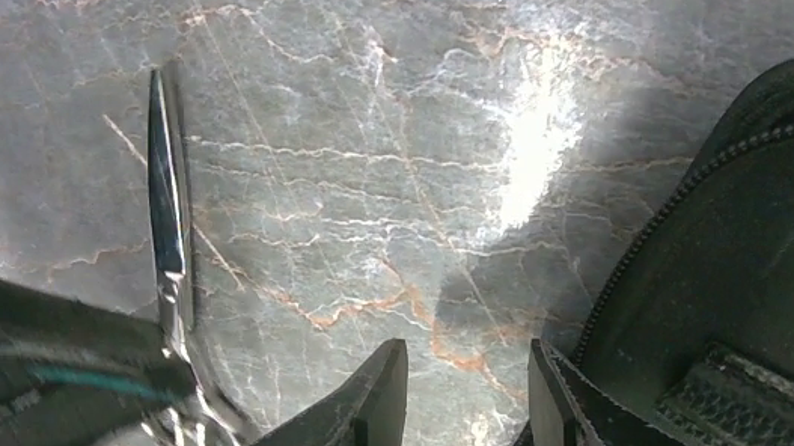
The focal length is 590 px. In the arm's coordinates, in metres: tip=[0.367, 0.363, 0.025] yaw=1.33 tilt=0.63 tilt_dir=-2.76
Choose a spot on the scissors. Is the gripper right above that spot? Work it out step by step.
Scissors: pixel (210, 421)
Going straight down, the gripper lands at: (483, 336)
Gap right in the image ≈ -0.110 m
Gap up in the image ≈ -0.057 m
Image right, in the arm's axes = (cos(yaw), sin(yaw)) = (cos(1.33), sin(1.33)) = (0.238, 0.971)
Image up, in the arm's axes = (-sin(yaw), cos(yaw)) = (-0.971, 0.238)
Move = gap right × image right + gap up × image up = -0.110 × (0.238, 0.971) + (-0.057) × (-0.971, 0.238) = (0.029, -0.120) m
Goal = tip + move = (0.367, 0.363) + (0.029, -0.120) = (0.396, 0.243) m
Distance to move = √(0.029² + (-0.120)²) = 0.123 m
Lined up (within 0.02 m)? 0.123 ≥ 0.02, so no
